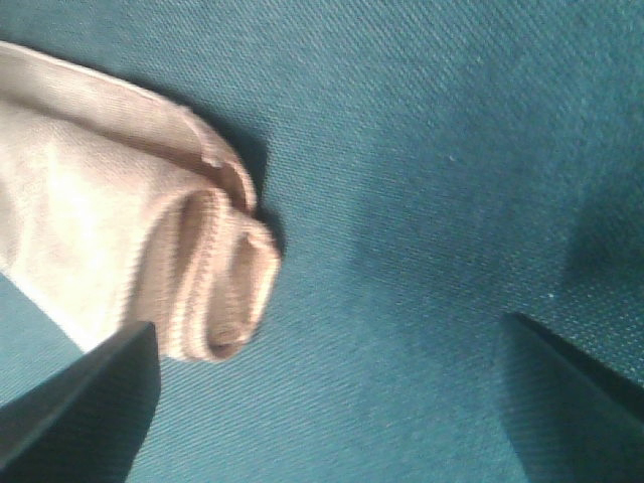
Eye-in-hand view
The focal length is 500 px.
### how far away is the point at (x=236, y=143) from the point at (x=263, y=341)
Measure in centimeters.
About 8 centimeters.

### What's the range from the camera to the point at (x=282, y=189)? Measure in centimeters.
About 20 centimeters.

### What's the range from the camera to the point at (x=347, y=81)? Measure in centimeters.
About 18 centimeters.

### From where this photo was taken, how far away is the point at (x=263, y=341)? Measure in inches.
About 8 inches.

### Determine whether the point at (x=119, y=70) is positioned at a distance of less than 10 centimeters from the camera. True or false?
False.

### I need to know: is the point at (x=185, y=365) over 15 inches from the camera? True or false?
False.

